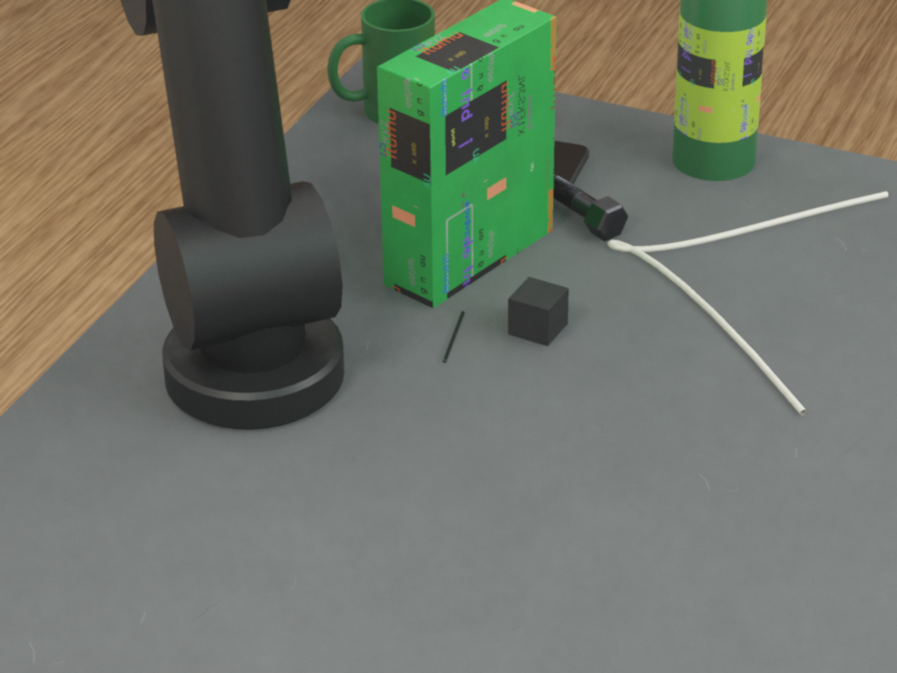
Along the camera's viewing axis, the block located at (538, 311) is 1.90 meters out.
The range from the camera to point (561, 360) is 1.90 meters.
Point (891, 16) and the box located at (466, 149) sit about 2.47 meters from each other.
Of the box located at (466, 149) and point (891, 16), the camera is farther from point (891, 16).
